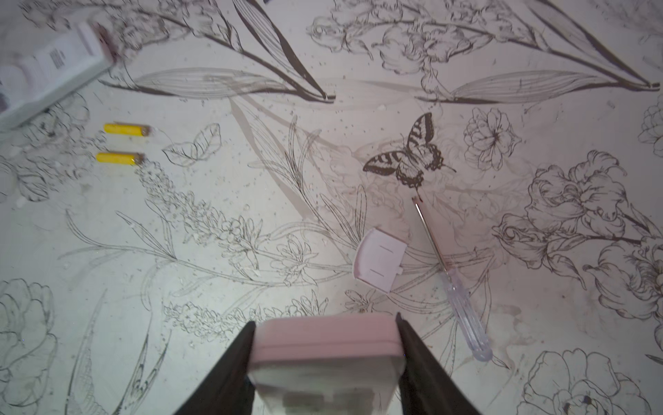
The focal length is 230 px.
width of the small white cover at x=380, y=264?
4.6 cm.
